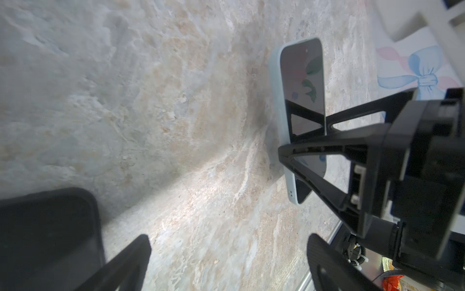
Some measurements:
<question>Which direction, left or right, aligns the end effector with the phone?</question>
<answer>Right.</answer>
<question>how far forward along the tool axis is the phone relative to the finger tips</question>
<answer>4 inches.</answer>
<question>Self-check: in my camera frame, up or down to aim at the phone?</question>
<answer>Up.</answer>
